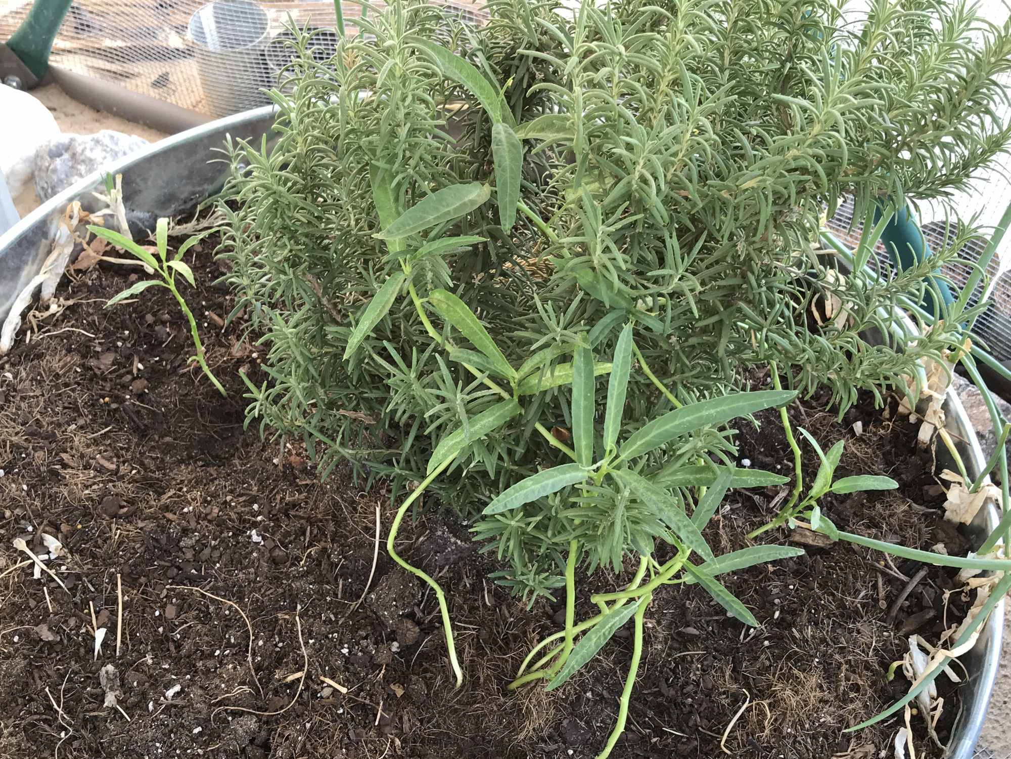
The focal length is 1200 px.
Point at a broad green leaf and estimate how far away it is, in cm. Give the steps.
Position in the image: (699, 418)
Edges: (621, 446), (794, 391)
Size in pixels = √((794 - 621)² + (446 - 391)²) = 182 px
Physical size ≈ 9.2 cm
Depth = focal length · physical size / size in pixels = 1200 · 9.2 / 182 = 60.7 cm
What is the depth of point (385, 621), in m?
0.802
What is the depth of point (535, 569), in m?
0.738
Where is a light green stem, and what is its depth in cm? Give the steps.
Position in the image: (420, 573)
Edges: (410, 494), (457, 686)
Size in pixels = √((457 - 410)² + (686 - 494)²) = 198 px
Physical size ≈ 11.2 cm
Depth = focal length · physical size / size in pixels = 1200 · 11.2 / 198 = 67.9 cm
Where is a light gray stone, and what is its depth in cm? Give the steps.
Position in the image: (79, 158)
Edges: (35, 176), (140, 136)
Size in pixels = √((140 - 35)² + (176 - 136)²) = 112 px
Physical size ≈ 10.3 cm
Depth = focal length · physical size / size in pixels = 1200 · 10.3 / 112 = 110.4 cm
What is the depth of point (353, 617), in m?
0.815
